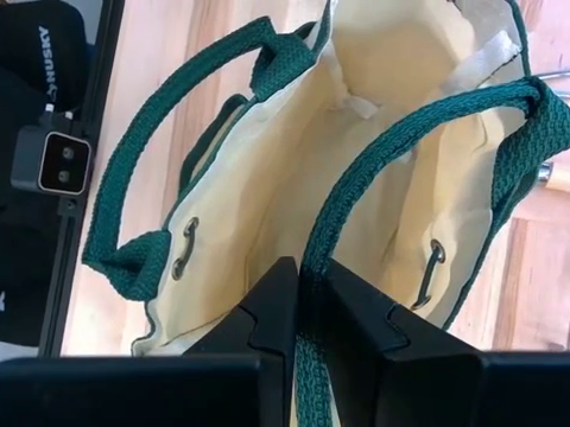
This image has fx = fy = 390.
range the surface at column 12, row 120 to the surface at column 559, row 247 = 0.61 m.
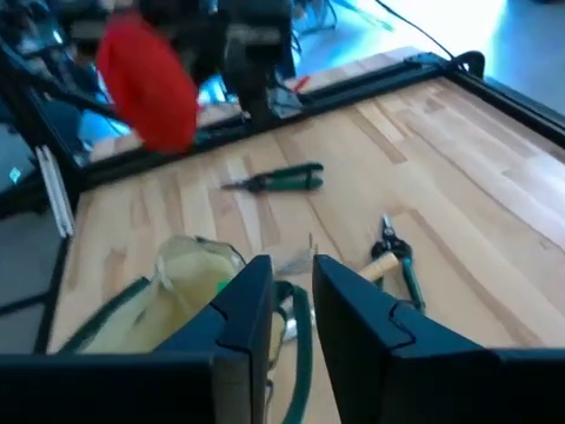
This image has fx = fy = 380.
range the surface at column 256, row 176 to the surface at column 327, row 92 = 0.26 m.
